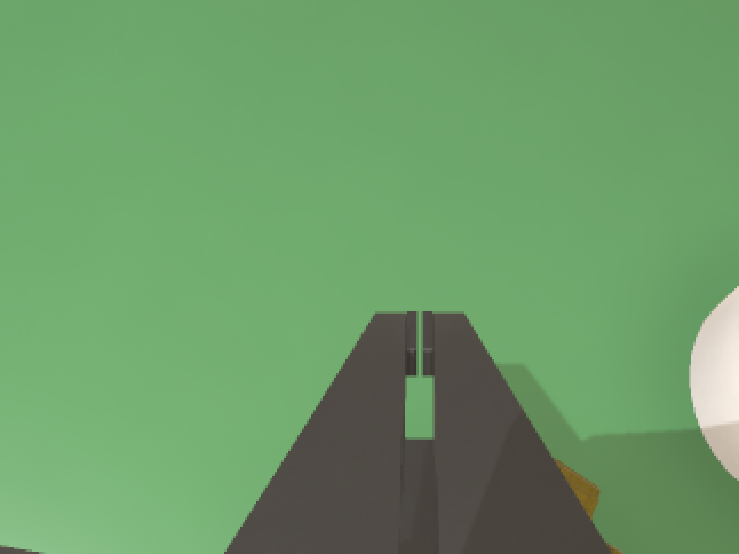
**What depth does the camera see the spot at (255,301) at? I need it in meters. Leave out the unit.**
0.246

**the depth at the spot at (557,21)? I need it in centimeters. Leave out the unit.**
32.4

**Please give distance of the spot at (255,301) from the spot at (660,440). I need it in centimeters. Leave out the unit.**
13.6

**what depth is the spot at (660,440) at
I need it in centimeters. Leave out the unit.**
23.9

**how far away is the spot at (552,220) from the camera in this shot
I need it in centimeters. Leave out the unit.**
27.4

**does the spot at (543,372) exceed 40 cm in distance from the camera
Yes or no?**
no

